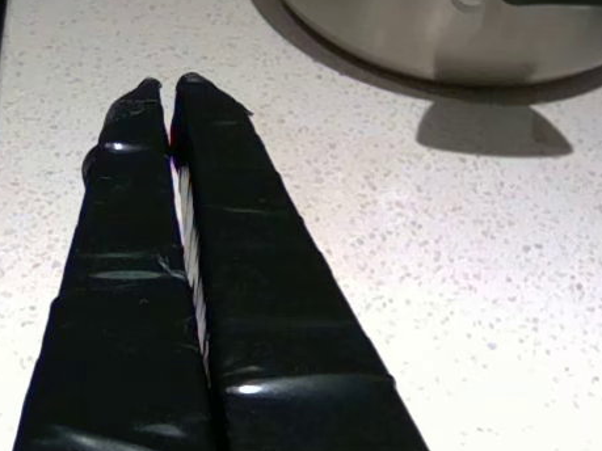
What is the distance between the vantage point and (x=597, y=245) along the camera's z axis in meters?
0.421

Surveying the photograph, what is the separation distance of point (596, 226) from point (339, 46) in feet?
0.515

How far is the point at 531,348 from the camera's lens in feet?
1.247

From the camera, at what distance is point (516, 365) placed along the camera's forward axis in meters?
0.373

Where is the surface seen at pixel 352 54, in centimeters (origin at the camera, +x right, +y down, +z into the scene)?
(2.8, -9.7, 49.0)

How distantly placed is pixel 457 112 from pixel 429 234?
89 millimetres

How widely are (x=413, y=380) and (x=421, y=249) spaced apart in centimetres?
6.8

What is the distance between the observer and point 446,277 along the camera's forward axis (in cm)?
39.7

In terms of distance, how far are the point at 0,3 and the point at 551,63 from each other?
0.308 m

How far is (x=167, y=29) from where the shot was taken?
0.487 m

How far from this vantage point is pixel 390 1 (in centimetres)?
43.1

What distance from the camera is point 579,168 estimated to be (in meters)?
0.453

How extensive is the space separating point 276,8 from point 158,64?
89 millimetres

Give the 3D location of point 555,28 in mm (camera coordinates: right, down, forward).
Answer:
(119, -96, 434)

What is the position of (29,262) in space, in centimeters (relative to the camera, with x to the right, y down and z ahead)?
(-12.1, 1.8, 36.8)

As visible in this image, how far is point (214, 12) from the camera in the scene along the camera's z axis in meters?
0.503

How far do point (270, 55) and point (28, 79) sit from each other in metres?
0.138

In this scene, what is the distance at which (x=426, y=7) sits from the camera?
1.398ft
